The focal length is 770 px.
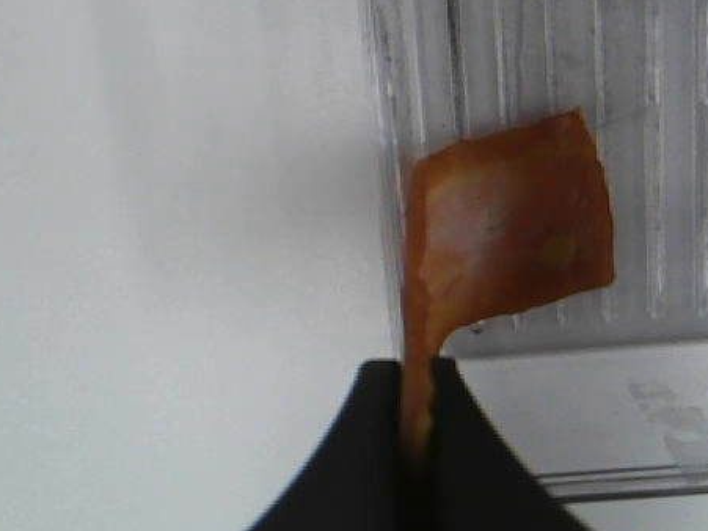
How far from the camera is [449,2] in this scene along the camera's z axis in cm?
16.9

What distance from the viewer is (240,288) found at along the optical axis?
0.635ft

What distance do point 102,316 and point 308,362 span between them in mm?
52

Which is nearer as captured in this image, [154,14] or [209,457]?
[154,14]

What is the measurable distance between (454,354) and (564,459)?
4.1 centimetres

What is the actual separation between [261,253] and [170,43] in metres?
0.053

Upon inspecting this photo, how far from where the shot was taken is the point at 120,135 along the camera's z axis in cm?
18.4

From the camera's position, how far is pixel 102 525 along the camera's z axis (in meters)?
0.215

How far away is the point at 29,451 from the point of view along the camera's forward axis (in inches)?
8.28

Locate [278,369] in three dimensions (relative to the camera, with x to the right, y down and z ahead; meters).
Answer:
(-0.019, 0.026, 0.199)

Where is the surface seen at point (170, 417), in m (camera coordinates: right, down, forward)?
(-0.047, 0.038, 0.205)

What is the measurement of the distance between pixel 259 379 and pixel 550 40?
10.9 centimetres

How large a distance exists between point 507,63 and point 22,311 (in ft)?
0.434

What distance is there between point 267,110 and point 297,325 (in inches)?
2.11

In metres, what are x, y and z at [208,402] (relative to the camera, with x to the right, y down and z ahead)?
(-0.037, 0.035, 0.203)

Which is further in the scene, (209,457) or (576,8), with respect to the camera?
(209,457)

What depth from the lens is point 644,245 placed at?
183 millimetres

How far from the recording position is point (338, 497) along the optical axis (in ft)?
0.268

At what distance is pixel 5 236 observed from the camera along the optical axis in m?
0.193

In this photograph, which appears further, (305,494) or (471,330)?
(471,330)

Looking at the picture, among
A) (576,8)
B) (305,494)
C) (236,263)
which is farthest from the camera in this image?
(236,263)

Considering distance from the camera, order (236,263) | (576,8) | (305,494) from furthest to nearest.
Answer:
(236,263)
(576,8)
(305,494)

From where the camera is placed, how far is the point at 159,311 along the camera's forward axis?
197 millimetres
